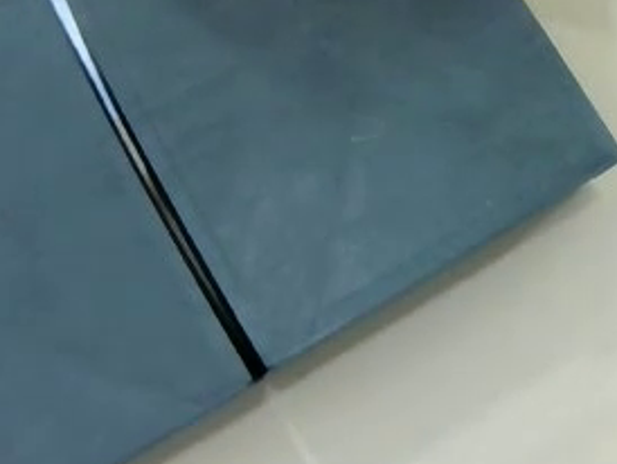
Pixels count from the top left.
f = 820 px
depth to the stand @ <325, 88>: 40.8cm
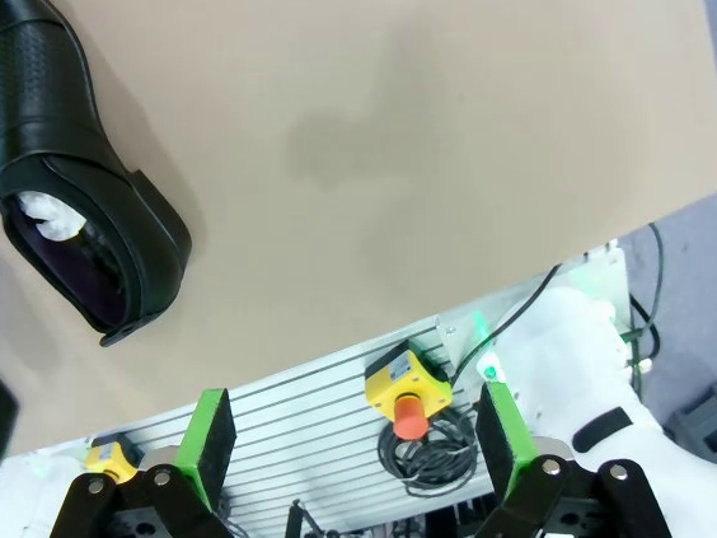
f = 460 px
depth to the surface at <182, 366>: 37.7cm
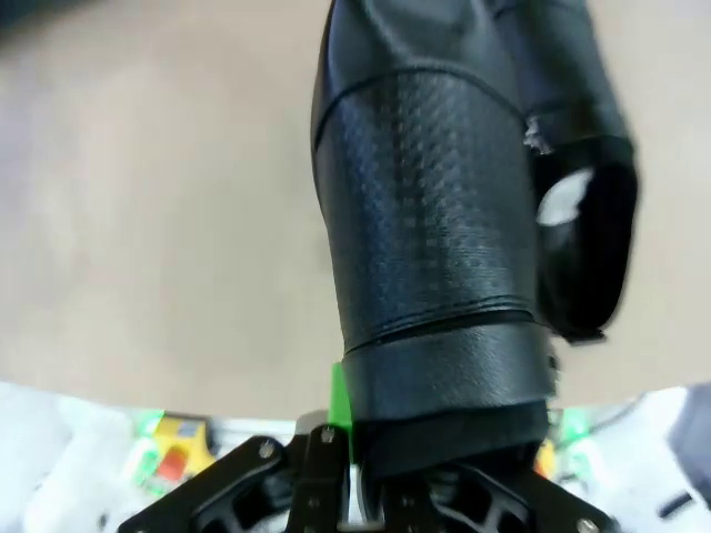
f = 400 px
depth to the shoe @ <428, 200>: 9.1cm
